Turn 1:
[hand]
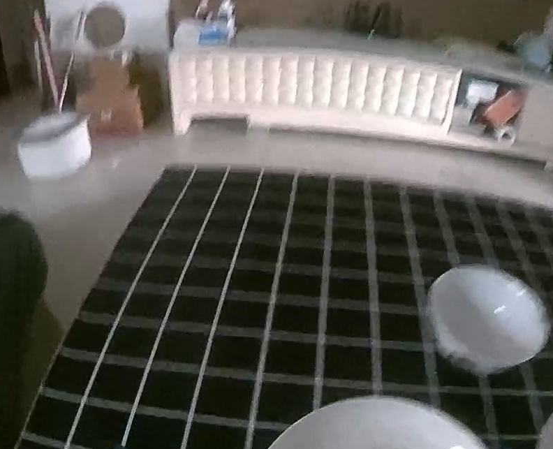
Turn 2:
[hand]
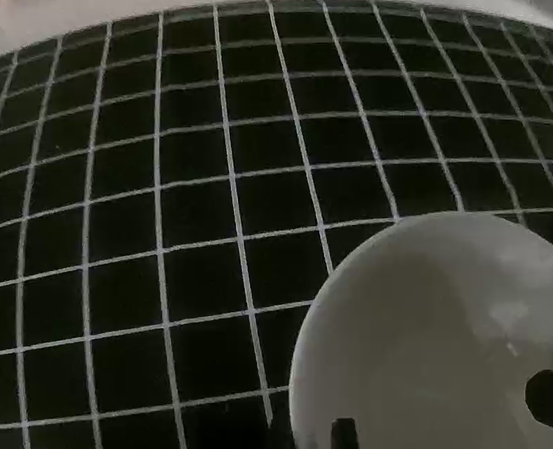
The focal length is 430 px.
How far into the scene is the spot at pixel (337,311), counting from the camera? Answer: It's roughly 12.1 cm from the lens.
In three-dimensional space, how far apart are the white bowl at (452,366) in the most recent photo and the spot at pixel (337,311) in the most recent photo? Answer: About 5.3 cm apart.
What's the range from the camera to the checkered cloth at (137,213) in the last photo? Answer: The camera is 26.2 cm from the checkered cloth at (137,213) in the last photo.
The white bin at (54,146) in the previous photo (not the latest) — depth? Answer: The white bin at (54,146) in the previous photo (not the latest) sits about 144.2 cm away.
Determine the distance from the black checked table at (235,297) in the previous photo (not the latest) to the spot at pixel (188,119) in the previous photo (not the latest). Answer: ~149.3 cm
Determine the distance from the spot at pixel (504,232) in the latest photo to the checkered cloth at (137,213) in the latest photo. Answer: It's about 21.1 cm.
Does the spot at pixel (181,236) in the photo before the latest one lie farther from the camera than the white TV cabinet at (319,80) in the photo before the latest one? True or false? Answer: false
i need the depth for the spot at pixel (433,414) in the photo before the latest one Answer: Roughly 27.0 cm from the viewpoint.
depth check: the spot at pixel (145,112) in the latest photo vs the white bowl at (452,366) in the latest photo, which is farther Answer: The spot at pixel (145,112) in the latest photo, by depth.
